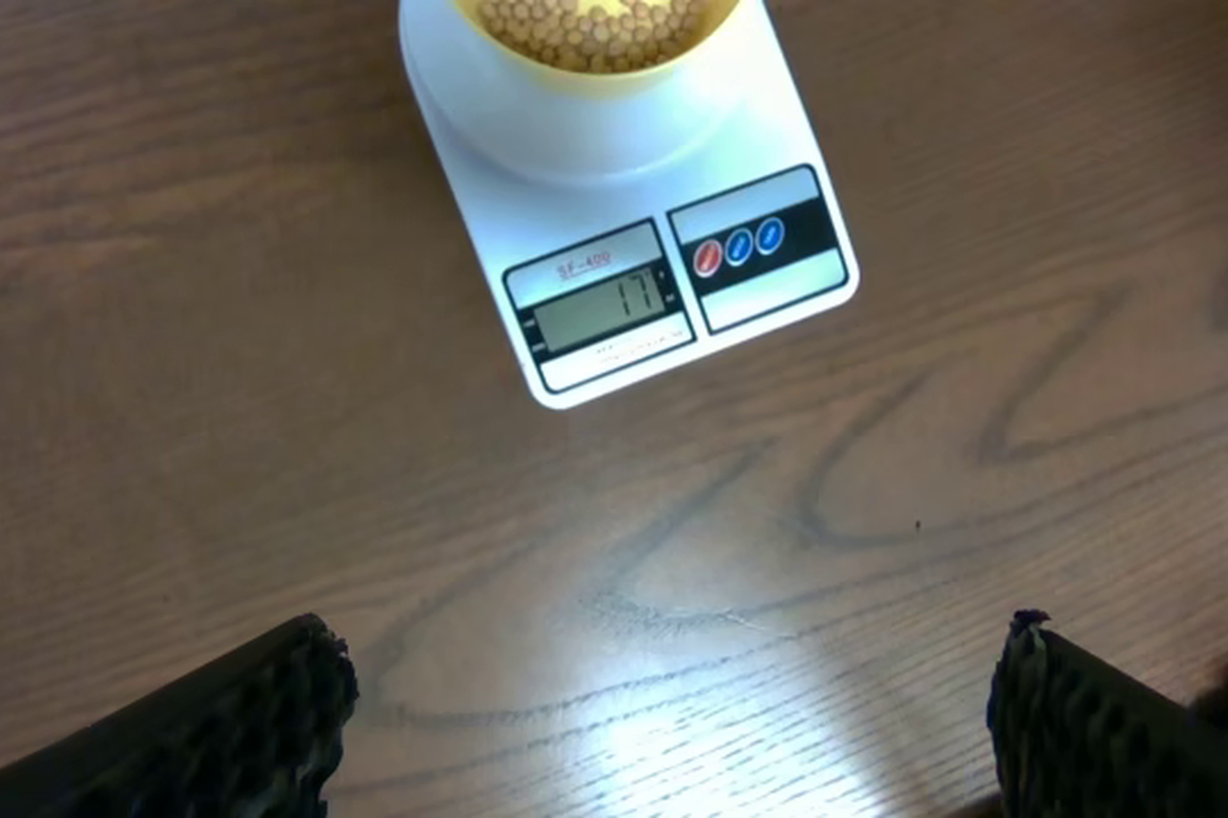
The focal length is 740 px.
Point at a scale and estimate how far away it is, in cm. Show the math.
Position in the image: (644, 194)
Edge pixels: (462, 213), (794, 87)
Size in pixels = sqrt((794 - 462)^2 + (213 - 87)^2) = 355 px
True size ≈ 15.0 cm
Distance from the camera = focal length * true size / size in pixels = 740 * 15.0 / 355 = 31.3 cm
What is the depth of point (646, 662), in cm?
32.6
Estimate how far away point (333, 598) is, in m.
0.313
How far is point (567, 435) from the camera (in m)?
0.325
